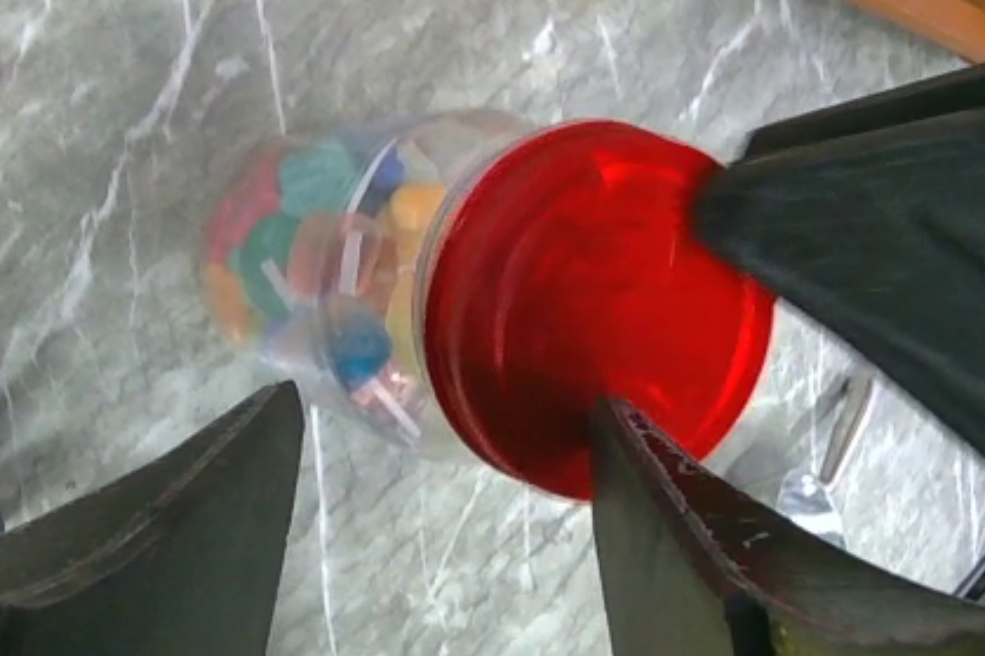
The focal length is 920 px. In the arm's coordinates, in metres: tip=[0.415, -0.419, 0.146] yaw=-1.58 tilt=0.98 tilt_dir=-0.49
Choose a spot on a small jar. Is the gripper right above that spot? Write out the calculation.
Small jar: at (473, 273)
Spot straight below the gripper: (442, 411)
Offset right in the picture ≈ -0.001 m
Offset up in the picture ≈ 0.023 m
Picture right, in the arm's axes = (cos(yaw), sin(yaw)) = (cos(-1.58), sin(-1.58)) = (-0.009, -1.000)
Picture up, in the arm's axes = (-sin(yaw), cos(yaw)) = (1.000, -0.009)
Move = offset right · picture right + offset up · picture up = -0.001 · (-0.009, -1.000) + 0.023 · (1.000, -0.009) = (0.023, 0.001) m
Goal = tip + move = (0.415, -0.419) + (0.023, 0.001) = (0.438, -0.418) m
Length of the move = √(0.023² + 0.001²) = 0.023 m
Lined up (within 0.02 m)? 0.023 ≥ 0.02, so no
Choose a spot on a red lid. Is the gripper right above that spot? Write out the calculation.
Red lid: at (579, 295)
Spot straight below the gripper: (442, 411)
Offset right in the picture ≈ 0.016 m
Offset up in the picture ≈ 0.019 m
Picture right, in the arm's axes = (cos(yaw), sin(yaw)) = (cos(-1.58), sin(-1.58)) = (-0.009, -1.000)
Picture up, in the arm's axes = (-sin(yaw), cos(yaw)) = (1.000, -0.009)
Move = offset right · picture right + offset up · picture up = 0.016 · (-0.009, -1.000) + 0.019 · (1.000, -0.009) = (0.019, -0.016) m
Goal = tip + move = (0.415, -0.419) + (0.019, -0.016) = (0.434, -0.435) m
Length of the move = √(0.019² + (-0.016)²) = 0.025 m
Lined up (within 0.02 m)? 0.025 ≥ 0.02, so no
